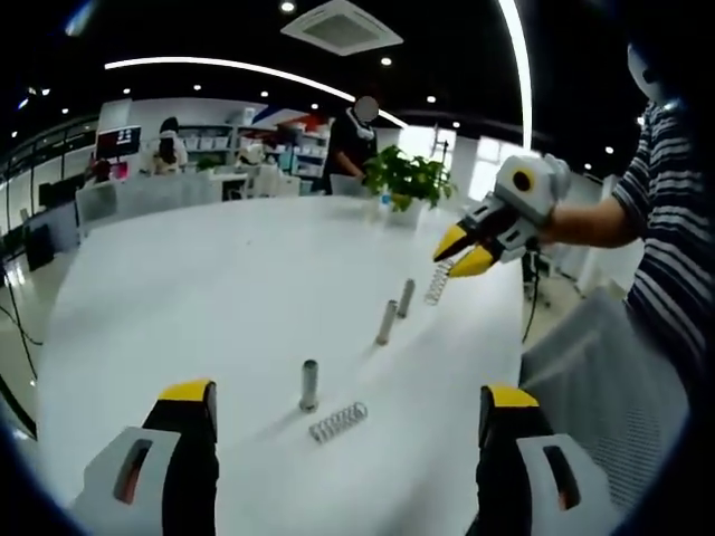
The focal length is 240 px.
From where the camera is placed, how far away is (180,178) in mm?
779

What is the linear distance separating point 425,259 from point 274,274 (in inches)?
15.11

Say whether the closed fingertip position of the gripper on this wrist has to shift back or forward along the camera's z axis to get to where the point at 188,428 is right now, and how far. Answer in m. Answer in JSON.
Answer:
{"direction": "back", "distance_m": 0.060}

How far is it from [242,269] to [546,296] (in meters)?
3.773

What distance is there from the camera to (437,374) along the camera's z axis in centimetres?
24.5

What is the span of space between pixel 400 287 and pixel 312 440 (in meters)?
0.323

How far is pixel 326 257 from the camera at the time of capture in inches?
20.24

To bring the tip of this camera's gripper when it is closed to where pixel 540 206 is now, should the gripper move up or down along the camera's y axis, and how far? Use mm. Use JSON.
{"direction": "up", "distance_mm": 134}

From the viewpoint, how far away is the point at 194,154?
322.1 cm

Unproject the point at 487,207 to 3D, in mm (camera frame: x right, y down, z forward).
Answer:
(158, -82, 242)

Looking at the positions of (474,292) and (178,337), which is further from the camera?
(474,292)

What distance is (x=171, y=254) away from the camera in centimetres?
41.3

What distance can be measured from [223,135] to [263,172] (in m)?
2.279

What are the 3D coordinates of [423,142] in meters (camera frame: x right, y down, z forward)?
(1.528, -2.948, 4.474)

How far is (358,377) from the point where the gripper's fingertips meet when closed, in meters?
0.124

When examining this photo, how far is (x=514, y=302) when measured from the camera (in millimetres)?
452

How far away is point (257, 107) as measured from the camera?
3.743 metres

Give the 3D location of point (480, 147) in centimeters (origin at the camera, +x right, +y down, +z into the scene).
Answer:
(257.1, -260.9, 381.4)

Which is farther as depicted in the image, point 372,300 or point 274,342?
point 372,300

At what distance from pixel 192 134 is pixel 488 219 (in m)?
4.914

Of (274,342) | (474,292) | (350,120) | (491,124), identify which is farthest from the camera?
(491,124)

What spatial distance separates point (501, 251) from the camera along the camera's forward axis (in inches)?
8.25

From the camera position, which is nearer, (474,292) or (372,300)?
(372,300)

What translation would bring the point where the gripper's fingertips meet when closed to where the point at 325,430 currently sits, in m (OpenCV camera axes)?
(-0.027, 0.069, 0.050)

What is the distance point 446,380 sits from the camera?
9.33 inches

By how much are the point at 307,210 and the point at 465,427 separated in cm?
93.8

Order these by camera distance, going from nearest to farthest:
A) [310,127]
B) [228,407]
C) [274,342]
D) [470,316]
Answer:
[228,407] → [274,342] → [470,316] → [310,127]
